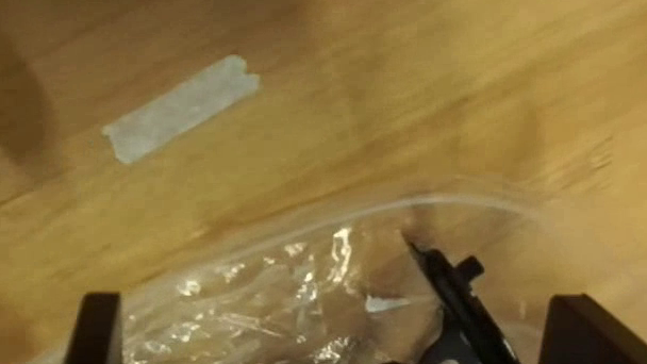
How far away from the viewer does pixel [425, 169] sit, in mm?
About 246mm.
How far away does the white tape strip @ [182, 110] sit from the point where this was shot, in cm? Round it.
20cm.
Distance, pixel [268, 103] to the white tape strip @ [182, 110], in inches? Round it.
It comes to 1in.
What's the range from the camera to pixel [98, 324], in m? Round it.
Close to 0.13m.
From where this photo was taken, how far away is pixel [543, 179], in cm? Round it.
It's about 27cm away.
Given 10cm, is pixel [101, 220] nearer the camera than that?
no
